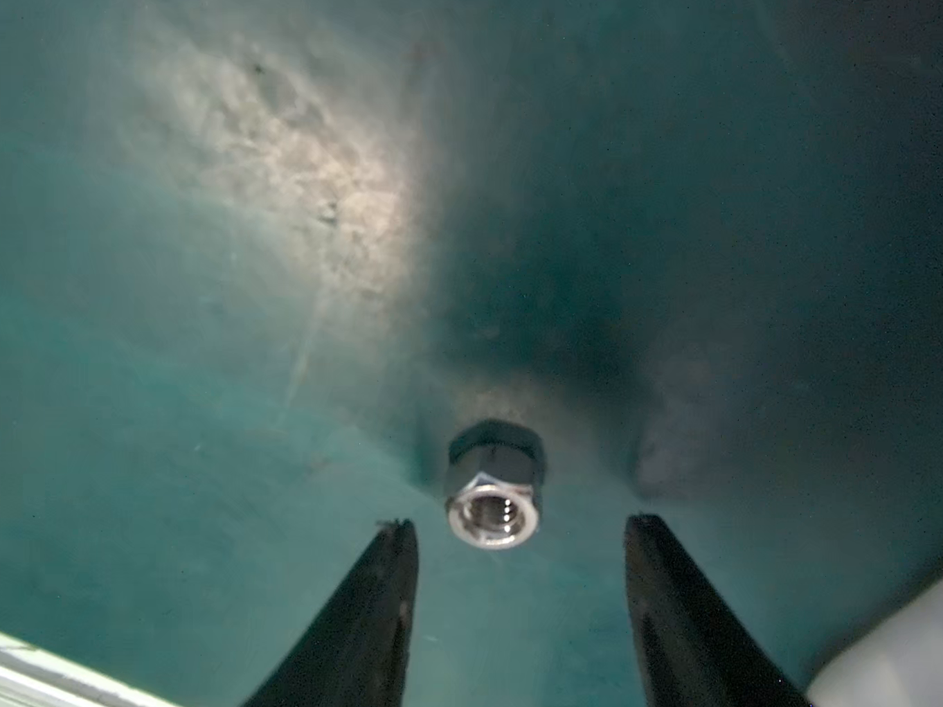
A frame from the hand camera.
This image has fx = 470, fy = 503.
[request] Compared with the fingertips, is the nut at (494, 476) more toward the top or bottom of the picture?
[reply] top
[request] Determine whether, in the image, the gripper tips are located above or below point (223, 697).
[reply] above
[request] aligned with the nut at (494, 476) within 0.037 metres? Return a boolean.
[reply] true
